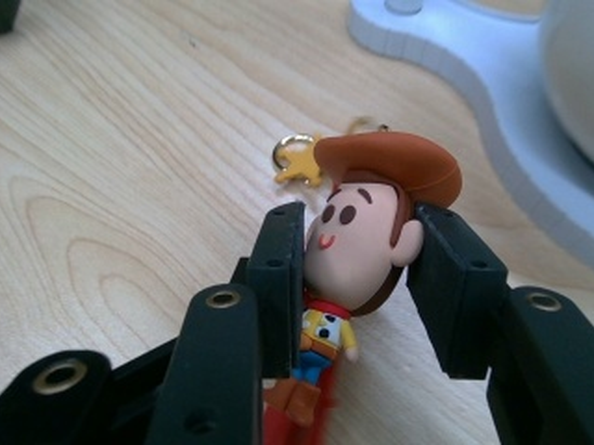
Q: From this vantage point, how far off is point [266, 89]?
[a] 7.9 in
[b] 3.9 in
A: a
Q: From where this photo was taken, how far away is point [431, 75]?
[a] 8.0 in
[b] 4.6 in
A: a
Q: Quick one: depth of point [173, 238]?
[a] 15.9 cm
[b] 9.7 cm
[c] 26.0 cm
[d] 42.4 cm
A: a
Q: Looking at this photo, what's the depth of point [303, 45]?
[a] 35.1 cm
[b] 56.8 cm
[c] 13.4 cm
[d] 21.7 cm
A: d
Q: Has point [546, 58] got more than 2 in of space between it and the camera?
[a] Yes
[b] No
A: a
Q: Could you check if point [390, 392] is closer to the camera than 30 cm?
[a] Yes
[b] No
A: a
